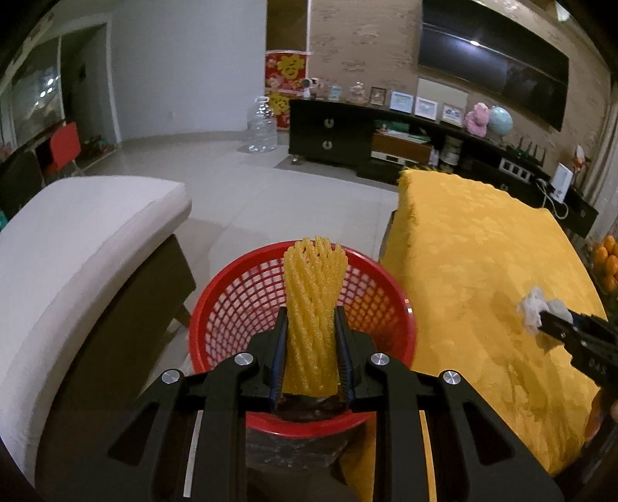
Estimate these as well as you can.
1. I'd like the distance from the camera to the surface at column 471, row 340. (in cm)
19.9 centimeters.
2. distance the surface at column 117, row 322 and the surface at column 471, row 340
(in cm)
51.3 centimeters.
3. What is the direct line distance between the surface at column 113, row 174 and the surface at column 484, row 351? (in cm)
258.9 centimeters.
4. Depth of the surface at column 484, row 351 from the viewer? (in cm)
18.7 centimeters.
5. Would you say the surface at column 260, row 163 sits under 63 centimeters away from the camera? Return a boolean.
False
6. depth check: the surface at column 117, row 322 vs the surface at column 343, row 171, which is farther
The surface at column 343, row 171.
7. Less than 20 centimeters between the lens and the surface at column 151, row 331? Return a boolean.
False
